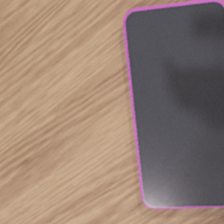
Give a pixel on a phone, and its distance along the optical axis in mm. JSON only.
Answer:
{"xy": [182, 103], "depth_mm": 301}

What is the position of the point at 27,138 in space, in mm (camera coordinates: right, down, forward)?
(-69, 22, 344)

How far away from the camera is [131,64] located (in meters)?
0.304

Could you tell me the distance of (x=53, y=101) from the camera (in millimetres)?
333

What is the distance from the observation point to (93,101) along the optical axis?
0.325m

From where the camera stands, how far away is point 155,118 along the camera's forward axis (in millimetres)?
308

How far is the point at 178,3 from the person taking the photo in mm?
290

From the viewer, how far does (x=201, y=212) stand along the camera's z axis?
322 mm

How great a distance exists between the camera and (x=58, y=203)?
1.148ft

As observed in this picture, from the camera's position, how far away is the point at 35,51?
0.328m
